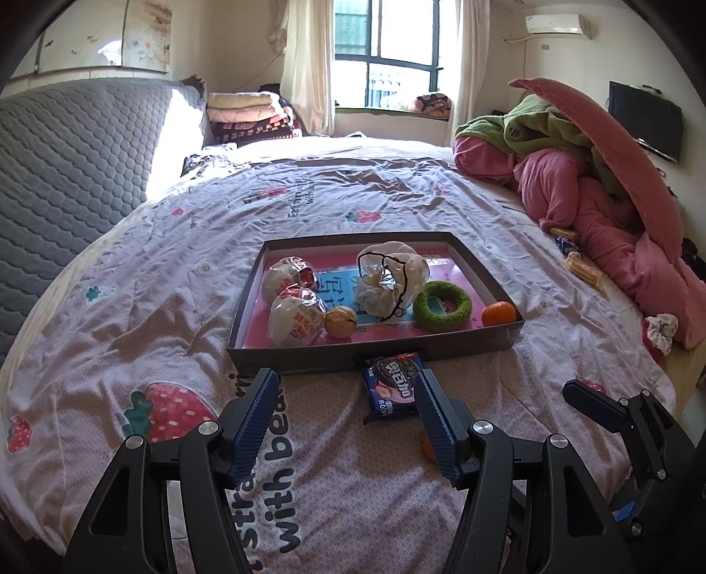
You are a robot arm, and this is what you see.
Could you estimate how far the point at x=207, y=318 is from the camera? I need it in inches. Around 12.2in.
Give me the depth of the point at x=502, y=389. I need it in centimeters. Around 22.8cm.
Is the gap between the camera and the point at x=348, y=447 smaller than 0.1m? No.
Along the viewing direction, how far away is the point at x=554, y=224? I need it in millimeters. Around 537mm.
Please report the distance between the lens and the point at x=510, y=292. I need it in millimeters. Around 349mm.
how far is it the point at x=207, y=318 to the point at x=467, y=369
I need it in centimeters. Around 30.6cm.
